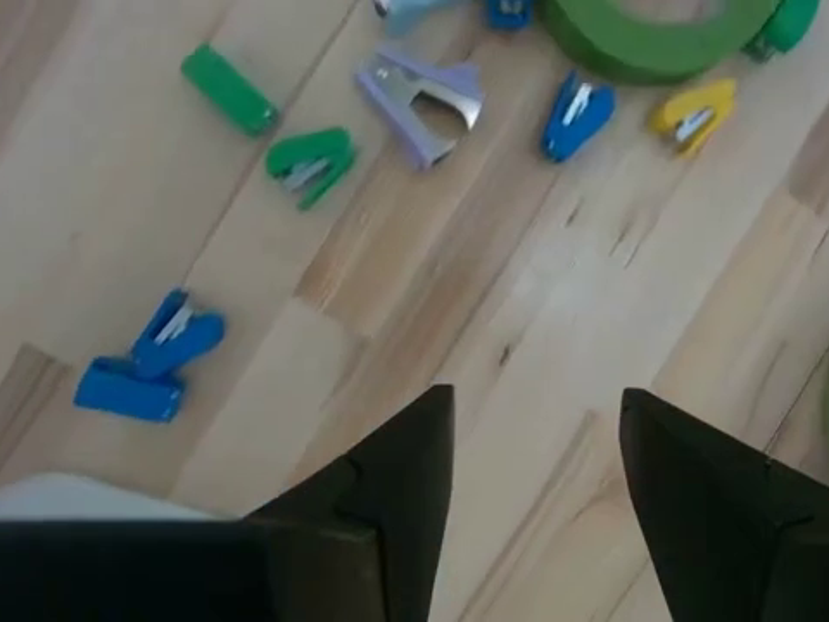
1. Tell me the distance from the camera to the lilac staple remover at 399,78. Give it in metres. A rough figure will do.
About 0.25 m.
2. Determine the lateral and vertical displacement of the end effector required to align it with the lilac staple remover at 399,78 in the tool frame. Give it in metres. A rough figure will do.
Left by 0.05 m and up by 0.07 m.
